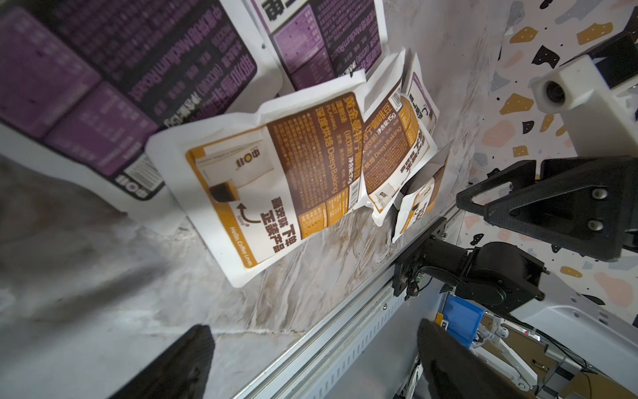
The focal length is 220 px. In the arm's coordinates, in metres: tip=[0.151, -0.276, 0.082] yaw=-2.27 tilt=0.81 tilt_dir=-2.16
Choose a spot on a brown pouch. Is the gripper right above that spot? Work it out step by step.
Brown pouch: pixel (287, 179)
Going straight down, the gripper lands at: (236, 264)
Offset right in the image ~ 0.025 m
Offset up in the image ~ 0.050 m
Image right, in the arm's axes = (cos(yaw), sin(yaw)) = (cos(-2.27), sin(-2.27)) = (-0.644, -0.765)
Image up, in the arm's axes = (-sin(yaw), cos(yaw)) = (0.765, -0.644)
Move = offset right * image right + offset up * image up = 0.025 * (-0.644, -0.765) + 0.050 * (0.765, -0.644) = (0.022, -0.051) m
New position = tip + move = (0.151, -0.276) + (0.022, -0.051) = (0.173, -0.327) m
Length of the move = sqrt(0.022**2 + (-0.051)**2) = 0.056 m
Lined up (within 0.02 m)? 0.056 >= 0.02, so no
